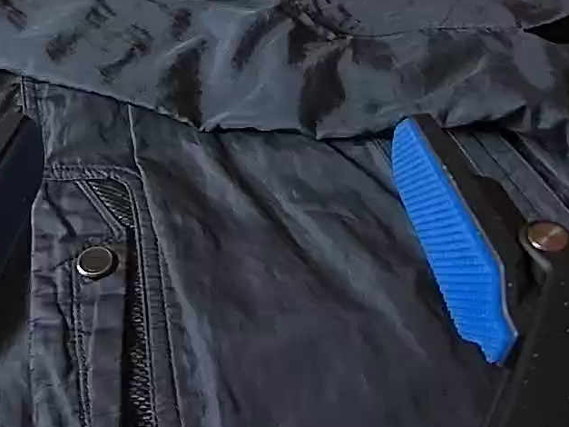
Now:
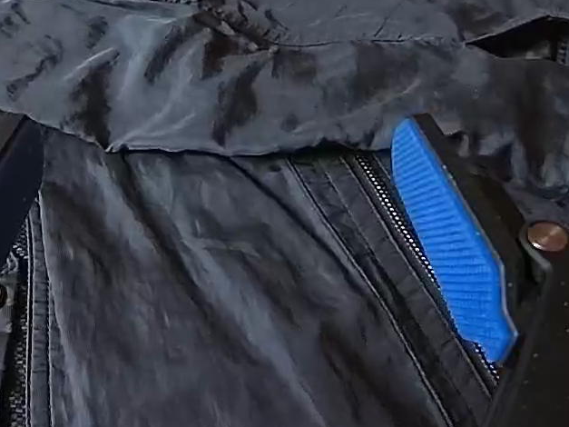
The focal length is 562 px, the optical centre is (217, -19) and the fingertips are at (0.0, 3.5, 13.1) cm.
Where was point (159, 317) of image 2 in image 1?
[270, 273]
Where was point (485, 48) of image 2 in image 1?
[540, 34]
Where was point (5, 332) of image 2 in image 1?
[121, 294]
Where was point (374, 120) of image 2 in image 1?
[447, 101]
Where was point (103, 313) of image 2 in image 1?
[216, 273]
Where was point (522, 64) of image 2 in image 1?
out of view
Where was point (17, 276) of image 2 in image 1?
[126, 244]
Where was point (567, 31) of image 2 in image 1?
out of view
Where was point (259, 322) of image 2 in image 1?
[363, 273]
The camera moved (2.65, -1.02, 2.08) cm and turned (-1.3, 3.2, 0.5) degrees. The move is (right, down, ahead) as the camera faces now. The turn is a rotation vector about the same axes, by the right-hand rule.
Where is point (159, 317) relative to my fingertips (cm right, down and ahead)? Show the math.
In image 1: (270, 273)
Lens distortion: too large to triangulate
Depth ≈ 14.8 cm
Right of the camera ≈ -1.8 cm
Down from the camera ≈ 10.2 cm
From the fingertips = (right, down, depth) - fingertips = (-1.8, 10.2, 14.8) - (0.0, 3.5, 13.1) = (-1.8, 6.7, 1.7) cm
Between the fingers? no
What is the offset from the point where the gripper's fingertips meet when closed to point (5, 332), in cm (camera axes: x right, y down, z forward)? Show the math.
In image 1: (121, 294)
Lens distortion: too large to triangulate
Depth ≈ 13.9 cm
Right of the camera ≈ -6.5 cm
Down from the camera ≈ 10.8 cm
From the fingertips = (right, down, depth) - fingertips = (-6.5, 10.8, 13.9) - (0.0, 3.5, 13.1) = (-6.5, 7.3, 0.8) cm
Between the fingers? no
